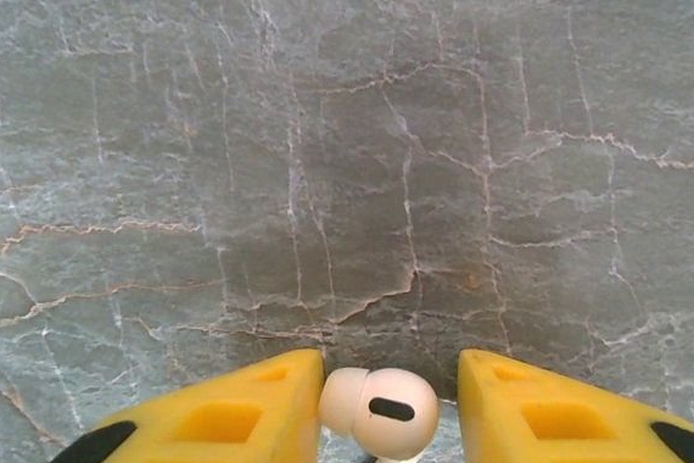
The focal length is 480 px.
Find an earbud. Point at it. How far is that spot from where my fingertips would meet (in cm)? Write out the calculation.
Where the fingertips would meet: pixel (391, 370), depth ≈ 9.3 cm
Earbud: pixel (389, 407), depth ≈ 8.2 cm
Forward = object depth - fingertip depth = 8.2 - 9.3 = -1.1 cm
Right of the fingertips ≈ 0.0 cm
Down from the fingertips ≈ 0.2 cm
Distance = √(forward² + right² + down²) = √((-1.1)² + 0.0² + 0.2²) = 1.1 cm
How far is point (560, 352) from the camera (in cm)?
9.1
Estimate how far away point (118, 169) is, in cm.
9.0
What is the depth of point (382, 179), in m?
0.087
